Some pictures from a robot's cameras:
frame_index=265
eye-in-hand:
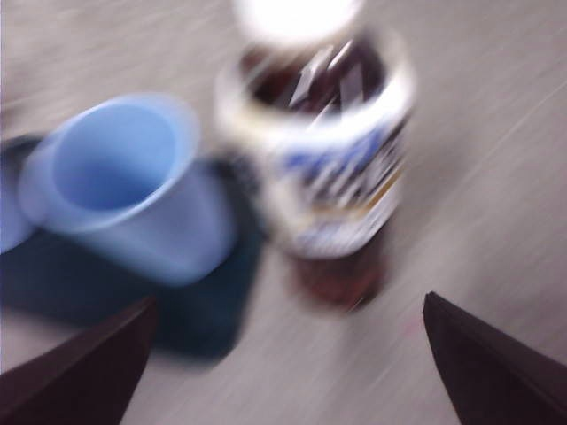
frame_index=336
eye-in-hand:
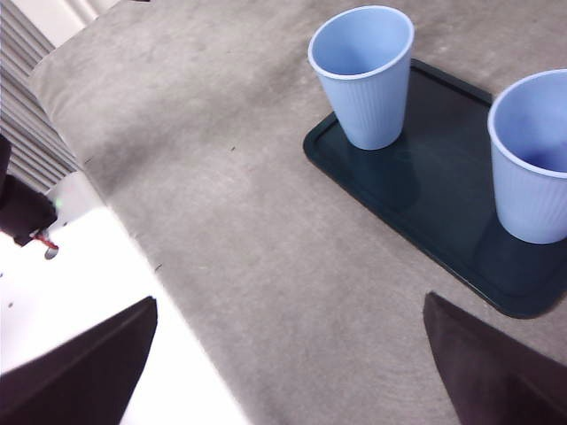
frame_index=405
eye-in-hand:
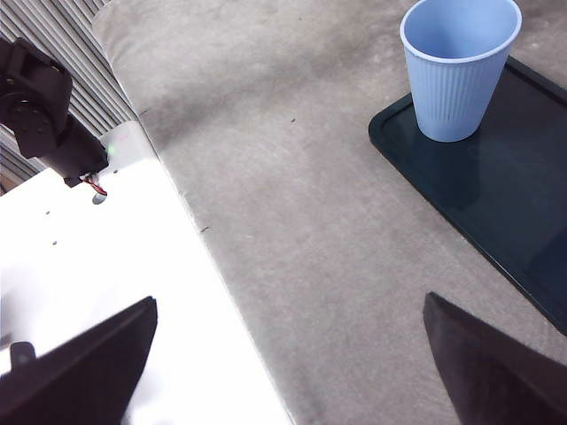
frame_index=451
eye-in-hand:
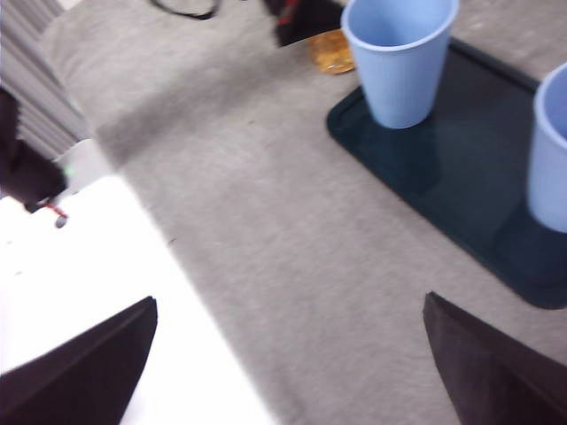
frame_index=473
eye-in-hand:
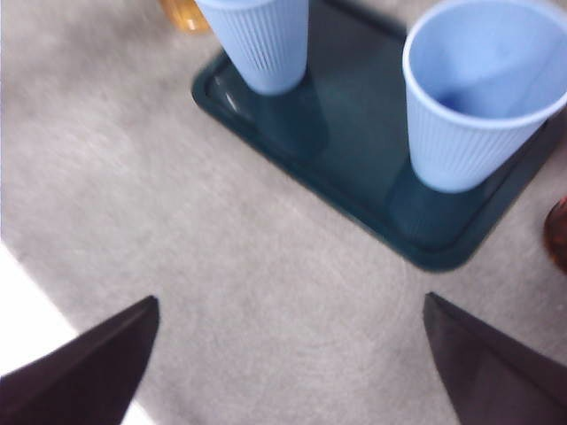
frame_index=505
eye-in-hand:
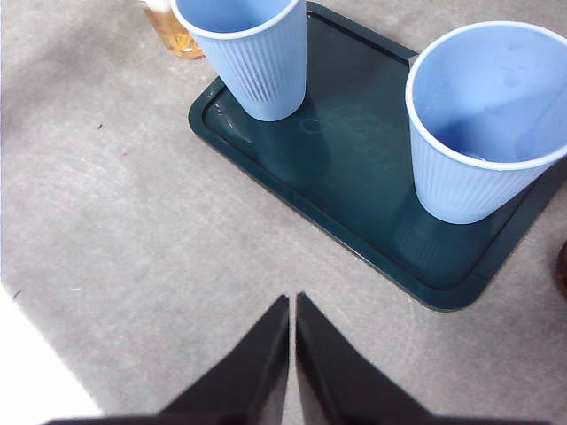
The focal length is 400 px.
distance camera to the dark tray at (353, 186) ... 300mm
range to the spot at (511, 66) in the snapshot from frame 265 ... 350mm
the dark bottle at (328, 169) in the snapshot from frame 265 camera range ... 121mm
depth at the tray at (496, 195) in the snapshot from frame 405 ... 339mm
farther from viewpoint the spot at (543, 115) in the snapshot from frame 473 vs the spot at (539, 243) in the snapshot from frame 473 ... the spot at (539, 243) in the snapshot from frame 473
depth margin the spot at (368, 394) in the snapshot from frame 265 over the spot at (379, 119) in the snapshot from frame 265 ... 121mm
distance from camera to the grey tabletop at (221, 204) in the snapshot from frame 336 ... 428mm
